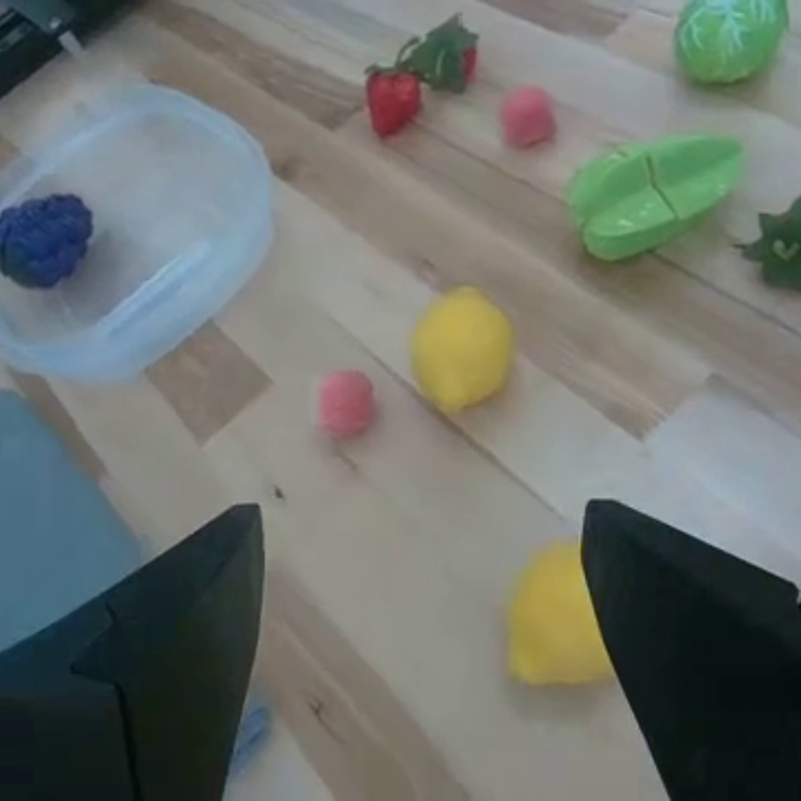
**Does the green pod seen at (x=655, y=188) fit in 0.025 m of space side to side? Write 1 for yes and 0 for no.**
0

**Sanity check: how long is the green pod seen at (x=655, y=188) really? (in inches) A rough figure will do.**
3 in, roughly.

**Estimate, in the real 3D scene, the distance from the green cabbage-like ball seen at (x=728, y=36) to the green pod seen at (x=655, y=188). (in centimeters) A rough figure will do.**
About 10 cm.

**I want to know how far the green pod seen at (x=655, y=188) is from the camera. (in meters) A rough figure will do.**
It's 0.31 m away.

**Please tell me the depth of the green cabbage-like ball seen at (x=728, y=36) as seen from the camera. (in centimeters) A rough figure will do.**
The green cabbage-like ball seen at (x=728, y=36) sits about 34 cm away.

